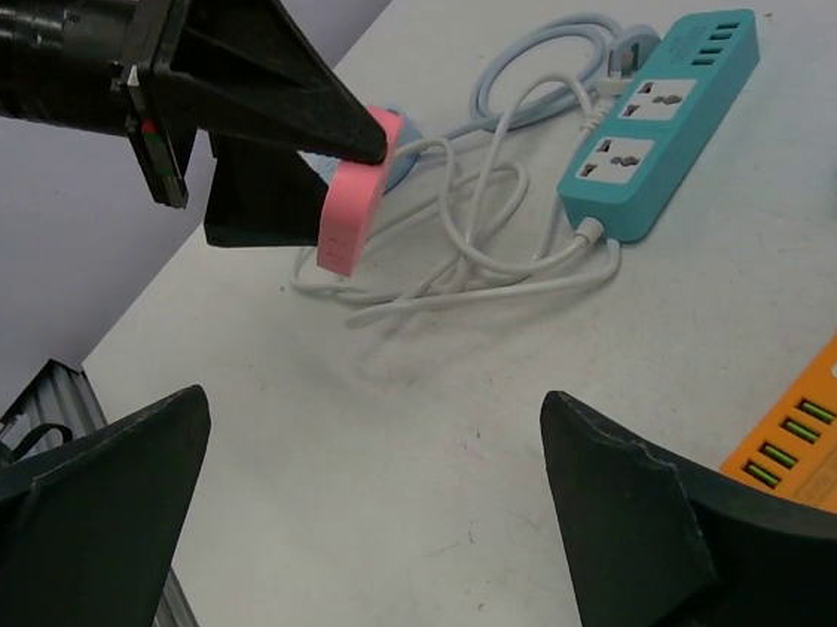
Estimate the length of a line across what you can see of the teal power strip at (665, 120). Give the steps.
Real span: about 5.6 cm
Edges: (625, 94), (703, 146)
Span in pixels = sqrt((703 - 625)^2 + (146 - 94)^2) = 94 px
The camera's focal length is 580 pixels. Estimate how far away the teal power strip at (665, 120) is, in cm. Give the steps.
Distance = focal length * real span / span in pixels = 580 * 5.6 / 94 = 34.6 cm
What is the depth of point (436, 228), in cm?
44.9
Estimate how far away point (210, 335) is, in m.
0.554
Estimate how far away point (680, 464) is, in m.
0.097
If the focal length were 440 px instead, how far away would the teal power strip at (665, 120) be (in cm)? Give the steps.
Distance = focal length * real span / span in pixels = 440 * 5.6 / 94 = 26.2 cm
